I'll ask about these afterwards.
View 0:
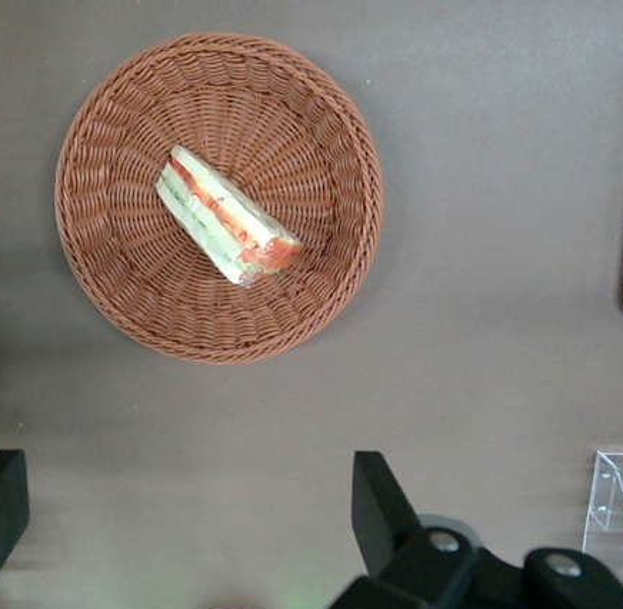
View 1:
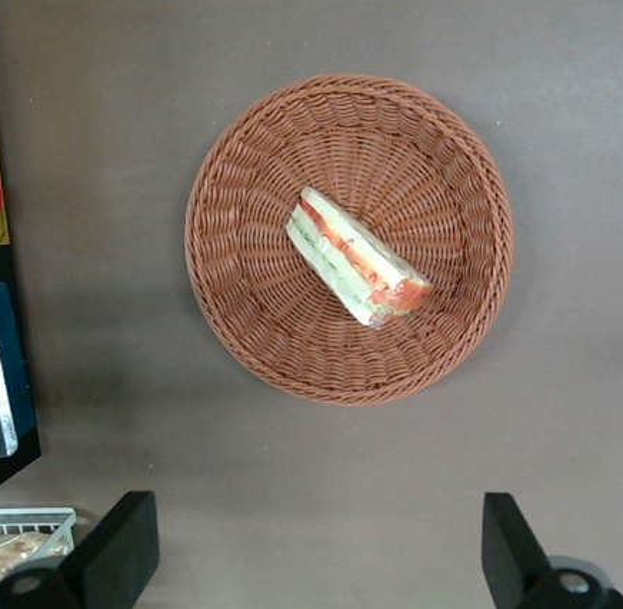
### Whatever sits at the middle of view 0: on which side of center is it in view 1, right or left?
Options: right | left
right

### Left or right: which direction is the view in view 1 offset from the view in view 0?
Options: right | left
left

